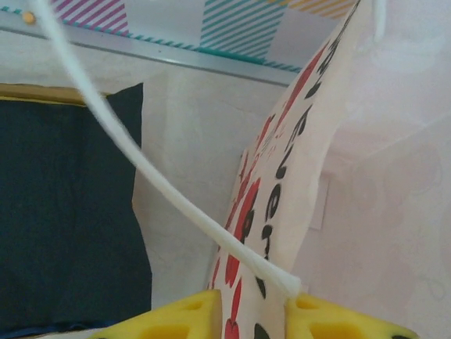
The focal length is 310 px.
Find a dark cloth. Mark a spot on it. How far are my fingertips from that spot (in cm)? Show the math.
Where the fingertips would meet: pixel (248, 305), depth ≈ 9.3 cm
Dark cloth: pixel (75, 270), depth ≈ 24.4 cm
Ahead = object depth − fingertip depth = 24.4 − 9.3 = 15.1 cm
Right of the fingertips ≈ -13.7 cm
Down from the fingertips ≈ 3.0 cm
Straight-line distance = √(ahead² + right² + down²) = √(15.1² + (-13.7)² + 3.0²) = 20.6 cm
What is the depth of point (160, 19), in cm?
35.6
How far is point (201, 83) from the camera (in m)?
0.373
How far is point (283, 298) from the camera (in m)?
0.082
